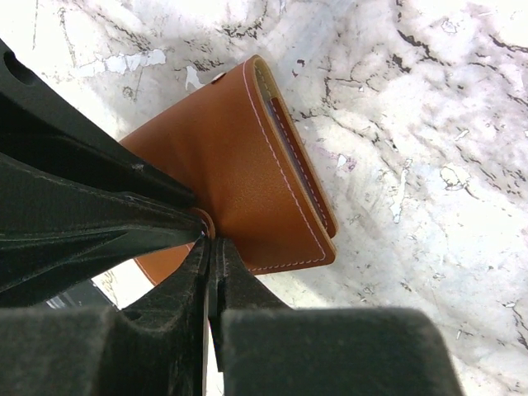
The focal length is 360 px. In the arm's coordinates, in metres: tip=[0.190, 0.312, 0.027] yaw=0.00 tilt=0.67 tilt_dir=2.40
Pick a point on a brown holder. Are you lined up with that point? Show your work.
Brown holder: pixel (222, 142)
Going straight down, the gripper lands at: (236, 225)
Offset right in the picture ≈ 0.004 m
Offset up in the picture ≈ 0.045 m
Picture right, in the arm's axes = (cos(yaw), sin(yaw)) = (cos(0.00), sin(0.00)) = (1.000, 0.000)
Picture up, in the arm's axes = (-sin(yaw), cos(yaw)) = (0.000, 1.000)
Move = offset right × picture right + offset up × picture up = 0.004 × (1.000, 0.000) + 0.045 × (0.000, 1.000) = (0.004, 0.045) m
Goal = tip + move = (0.190, 0.312) + (0.004, 0.045) = (0.194, 0.357) m
Length of the move = √(0.004² + 0.045²) = 0.045 m
Lined up (within 0.02 m)? 0.045 ≥ 0.02, so no
